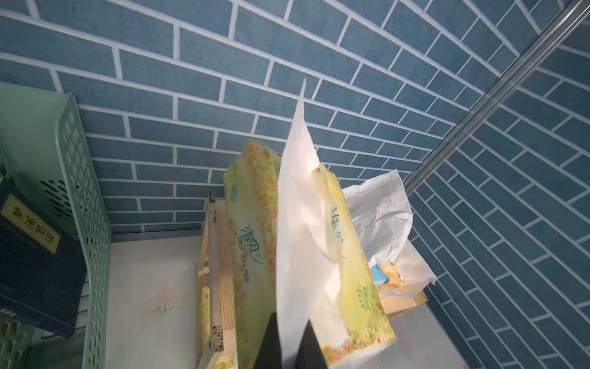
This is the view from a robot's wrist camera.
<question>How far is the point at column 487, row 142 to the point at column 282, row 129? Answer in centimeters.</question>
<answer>57.5 cm.</answer>
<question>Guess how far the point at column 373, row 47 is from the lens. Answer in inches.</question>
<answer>13.2 in.</answer>
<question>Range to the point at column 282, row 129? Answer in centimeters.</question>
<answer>39.4 cm.</answer>
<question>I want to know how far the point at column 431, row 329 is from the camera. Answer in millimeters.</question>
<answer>581 mm.</answer>
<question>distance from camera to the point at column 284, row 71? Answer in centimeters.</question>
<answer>31.6 cm.</answer>
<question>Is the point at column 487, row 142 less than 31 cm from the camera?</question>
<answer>No.</answer>
